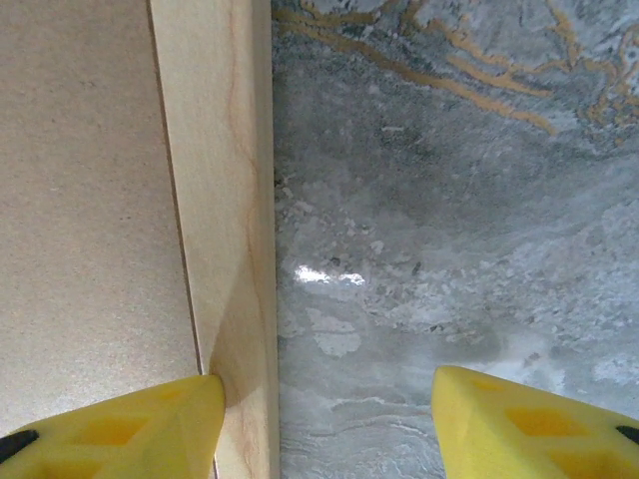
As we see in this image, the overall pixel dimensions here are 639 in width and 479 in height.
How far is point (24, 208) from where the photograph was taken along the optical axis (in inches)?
3.35

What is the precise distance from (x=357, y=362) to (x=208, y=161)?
6.5 cm

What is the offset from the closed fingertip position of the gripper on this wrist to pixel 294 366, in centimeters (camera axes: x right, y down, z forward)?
(-0.8, -0.1, 1.3)

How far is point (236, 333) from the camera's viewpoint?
0.090 m

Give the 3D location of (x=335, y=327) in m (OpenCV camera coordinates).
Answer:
(0.004, 0.022, 0.099)

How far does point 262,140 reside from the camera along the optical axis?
73 millimetres

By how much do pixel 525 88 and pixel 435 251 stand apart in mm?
36

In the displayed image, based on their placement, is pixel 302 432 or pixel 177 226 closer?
pixel 177 226

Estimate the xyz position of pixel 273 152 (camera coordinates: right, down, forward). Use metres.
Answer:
(-0.009, -0.017, 0.077)

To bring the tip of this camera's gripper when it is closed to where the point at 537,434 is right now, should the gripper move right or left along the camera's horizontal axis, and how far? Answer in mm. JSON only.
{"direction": "right", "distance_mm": 40}

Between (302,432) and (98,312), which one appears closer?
(98,312)

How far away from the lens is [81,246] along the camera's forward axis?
0.293ft

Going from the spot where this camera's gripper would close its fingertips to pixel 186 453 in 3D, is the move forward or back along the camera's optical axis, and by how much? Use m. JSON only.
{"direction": "back", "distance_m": 0.019}

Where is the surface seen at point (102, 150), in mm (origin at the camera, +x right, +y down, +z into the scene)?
(-44, -18, 78)

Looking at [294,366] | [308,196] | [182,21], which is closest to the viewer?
[182,21]

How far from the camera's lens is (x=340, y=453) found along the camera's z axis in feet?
0.399

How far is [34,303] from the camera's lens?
0.320ft

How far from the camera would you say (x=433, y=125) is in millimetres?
75

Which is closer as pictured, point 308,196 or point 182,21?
point 182,21

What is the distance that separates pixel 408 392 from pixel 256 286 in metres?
0.055

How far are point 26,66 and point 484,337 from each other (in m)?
0.115

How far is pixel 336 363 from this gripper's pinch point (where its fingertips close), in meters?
0.012

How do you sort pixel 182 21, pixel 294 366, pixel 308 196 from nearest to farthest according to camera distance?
pixel 182 21 < pixel 308 196 < pixel 294 366

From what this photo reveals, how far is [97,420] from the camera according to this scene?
0.070 m

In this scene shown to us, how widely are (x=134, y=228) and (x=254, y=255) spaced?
0.094 ft

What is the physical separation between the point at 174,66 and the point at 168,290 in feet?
0.171

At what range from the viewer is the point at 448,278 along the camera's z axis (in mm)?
90
